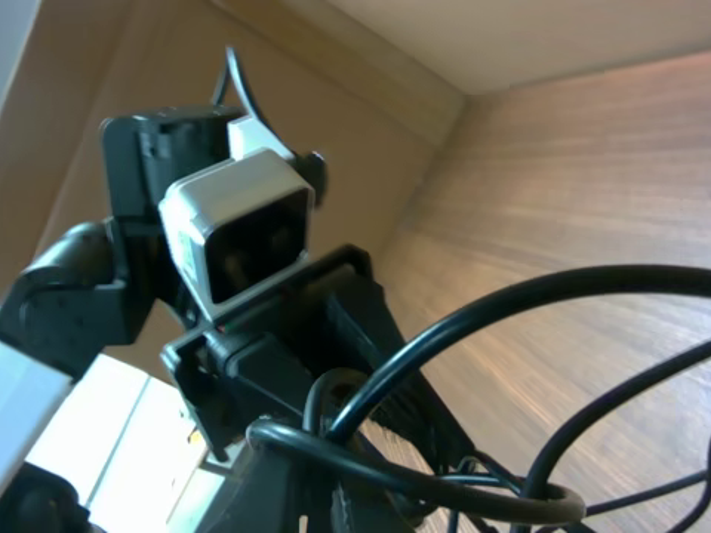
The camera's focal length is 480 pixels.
Estimate the distance from the camera to the point at <185, 444>.
=> In camera coordinates, the point at <185, 444> has a depth of 219.7cm.
Depth of the point at <64, 438> from the viewer?
=> Looking through the camera, the point at <64, 438> is about 236.8cm away.
Between the point at <108, 393> and the point at <179, 233>, which is nearer the lens?
=> Measured from the camera, the closer of the point at <179, 233> and the point at <108, 393> is the point at <179, 233>.
Work out how far the point at <203, 203> is from the camera's viewpoint.
=> Measured from the camera, the point at <203, 203> is 14.0cm away.
Of the point at <704, 234> and the point at <368, 62>, which sits deeper in the scene?
=> Seen from the camera, of the point at <704, 234> and the point at <368, 62> the further one is the point at <368, 62>.
